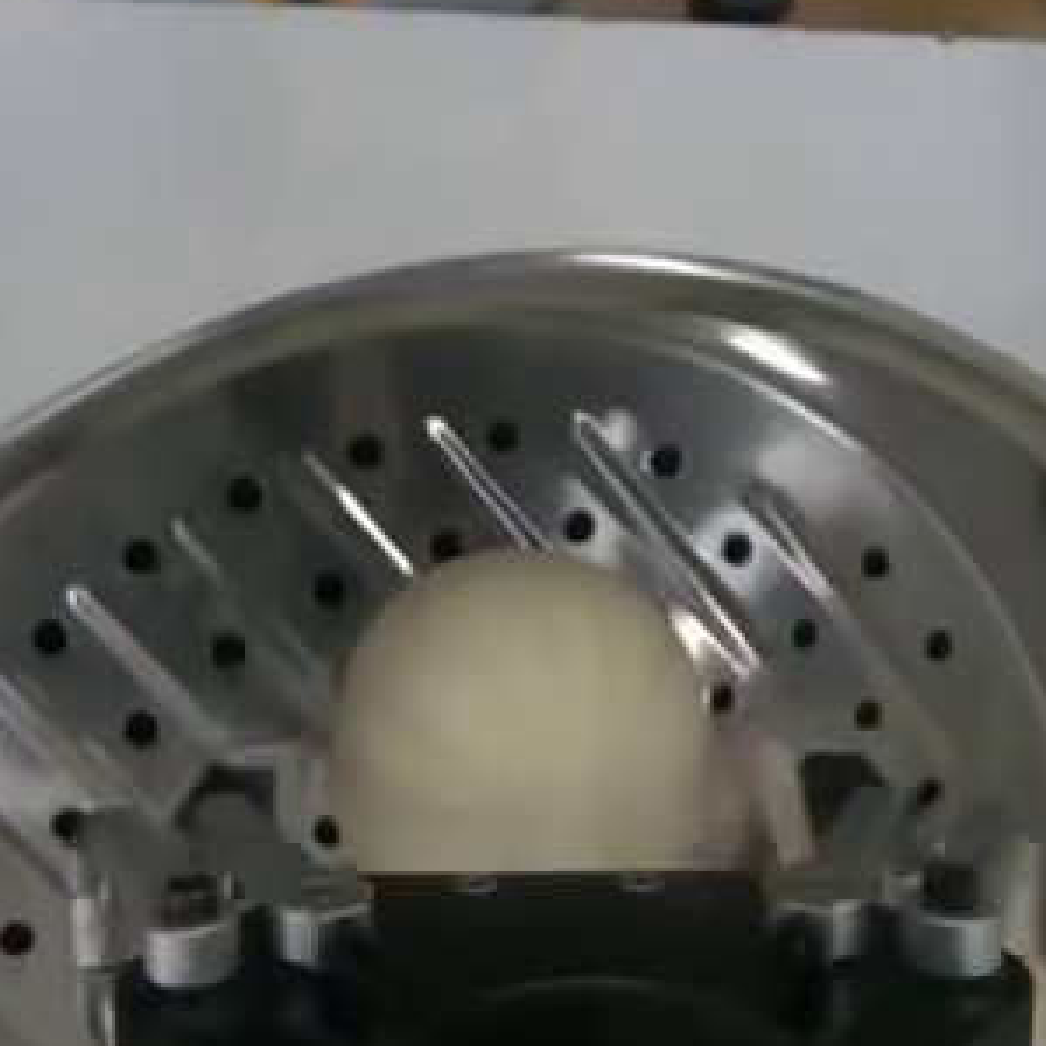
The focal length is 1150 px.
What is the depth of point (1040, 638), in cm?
24.9
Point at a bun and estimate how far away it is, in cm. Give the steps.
Location: (516, 711)
Endpoints: (335, 714), (706, 707)
Size in pixels = √((706 - 335)² + (714 - 707)²) = 371 px
Physical size ≈ 7.8 cm
Depth = focal length × physical size / size in pixels = 1150 × 7.8 / 371 = 24.2 cm
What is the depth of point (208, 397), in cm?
21.6
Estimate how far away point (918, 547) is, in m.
0.249
